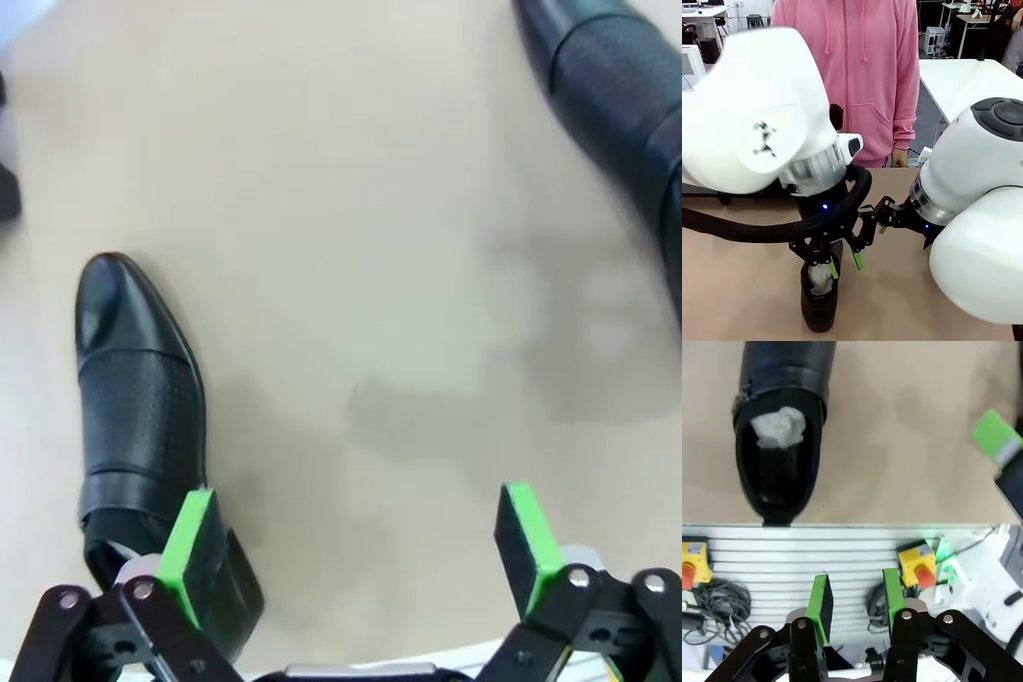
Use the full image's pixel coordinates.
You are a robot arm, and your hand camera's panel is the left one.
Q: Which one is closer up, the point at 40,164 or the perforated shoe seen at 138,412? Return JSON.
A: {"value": "perforated shoe seen at 138,412"}
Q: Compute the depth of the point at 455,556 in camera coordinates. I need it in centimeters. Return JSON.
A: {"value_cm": 28.9}
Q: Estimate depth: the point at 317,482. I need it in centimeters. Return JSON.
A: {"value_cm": 30.8}
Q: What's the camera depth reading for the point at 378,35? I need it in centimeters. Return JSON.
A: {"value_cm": 27.9}
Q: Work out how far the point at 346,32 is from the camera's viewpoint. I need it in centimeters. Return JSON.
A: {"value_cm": 28.3}
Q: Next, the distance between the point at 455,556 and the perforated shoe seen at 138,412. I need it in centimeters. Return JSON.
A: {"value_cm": 20.6}
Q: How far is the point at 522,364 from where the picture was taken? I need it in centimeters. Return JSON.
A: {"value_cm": 27.3}
